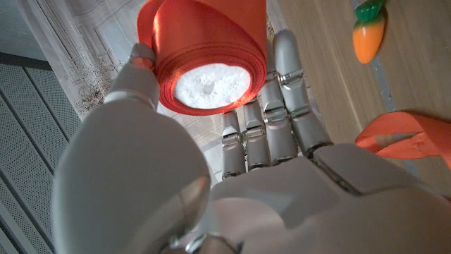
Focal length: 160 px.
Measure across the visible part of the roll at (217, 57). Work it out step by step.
Actual size ≈ 6.3 cm
Edge pixels: (156, 57), (266, 57)
Size in the image = 266 - 156 = 110 px
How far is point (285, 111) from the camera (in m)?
0.108
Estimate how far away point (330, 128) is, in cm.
53.8
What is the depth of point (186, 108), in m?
0.114
